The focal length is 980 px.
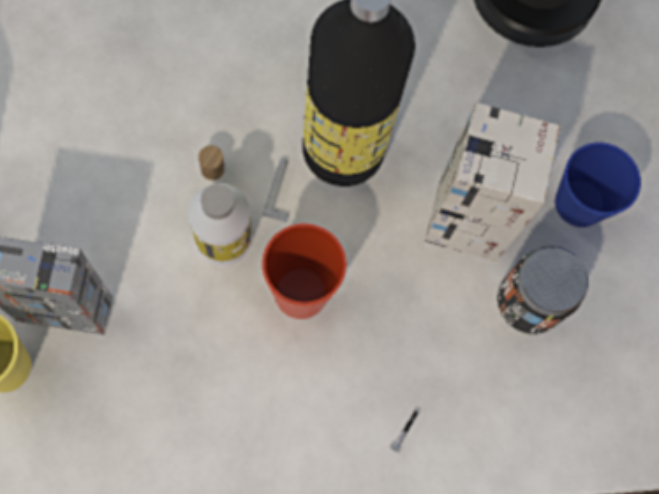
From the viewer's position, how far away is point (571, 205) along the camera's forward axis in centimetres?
96.2

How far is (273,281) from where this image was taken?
0.95m

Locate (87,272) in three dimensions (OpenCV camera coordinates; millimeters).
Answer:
(-209, 22, 844)

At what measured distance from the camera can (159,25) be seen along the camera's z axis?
1.06 meters

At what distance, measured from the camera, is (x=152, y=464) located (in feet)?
3.05

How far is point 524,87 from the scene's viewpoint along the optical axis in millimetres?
1060

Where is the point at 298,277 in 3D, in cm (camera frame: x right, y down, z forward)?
(-3.1, 3.1, 98.3)

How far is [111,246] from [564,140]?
19.20 inches

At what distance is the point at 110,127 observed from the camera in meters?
1.02

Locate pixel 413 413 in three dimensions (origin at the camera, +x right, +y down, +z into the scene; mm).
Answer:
(80, 160, 950)

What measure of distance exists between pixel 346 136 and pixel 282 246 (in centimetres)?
11.8

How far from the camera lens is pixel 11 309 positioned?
89.9cm

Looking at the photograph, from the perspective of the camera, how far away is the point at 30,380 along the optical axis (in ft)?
3.10

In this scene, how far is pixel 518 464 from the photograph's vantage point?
948mm
